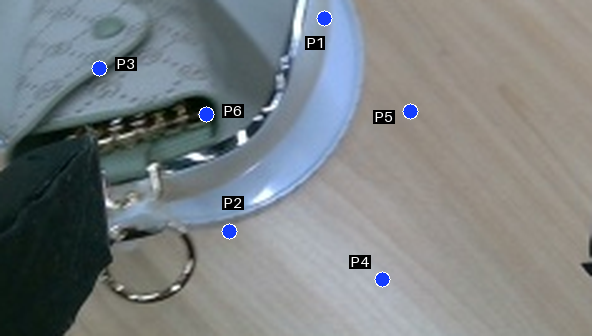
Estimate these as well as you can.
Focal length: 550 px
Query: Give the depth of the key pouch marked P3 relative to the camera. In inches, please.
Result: Maybe 6.5in.
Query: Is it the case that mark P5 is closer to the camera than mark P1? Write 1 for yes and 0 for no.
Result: 0
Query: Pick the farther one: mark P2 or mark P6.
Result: Mark P2 is the farther one.
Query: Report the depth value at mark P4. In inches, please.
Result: It's 10.0in away.
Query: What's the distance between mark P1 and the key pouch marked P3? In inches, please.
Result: I get 3.0in.
